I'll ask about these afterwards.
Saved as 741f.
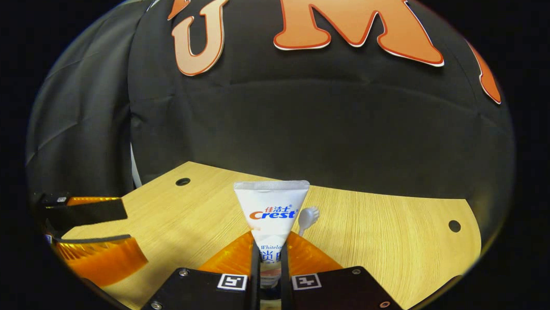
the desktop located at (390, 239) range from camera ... 238 millimeters
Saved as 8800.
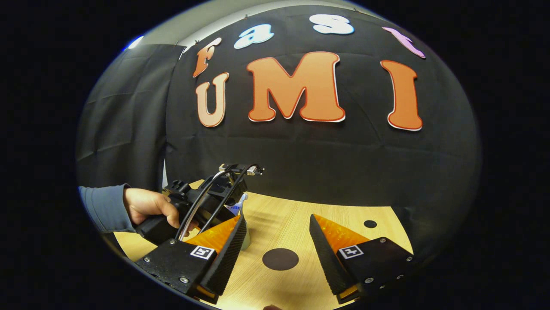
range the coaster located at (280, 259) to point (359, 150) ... 449 millimeters
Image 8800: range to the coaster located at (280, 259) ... 275 millimeters
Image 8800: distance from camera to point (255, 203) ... 586 millimeters
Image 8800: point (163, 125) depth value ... 679 millimeters
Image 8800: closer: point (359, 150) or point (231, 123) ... Point (359, 150)
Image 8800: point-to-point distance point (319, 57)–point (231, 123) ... 487 millimeters
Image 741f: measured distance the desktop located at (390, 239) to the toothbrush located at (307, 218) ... 251 millimeters
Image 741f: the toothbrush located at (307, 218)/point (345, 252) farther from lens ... Point (345, 252)
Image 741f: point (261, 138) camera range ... 457 millimeters
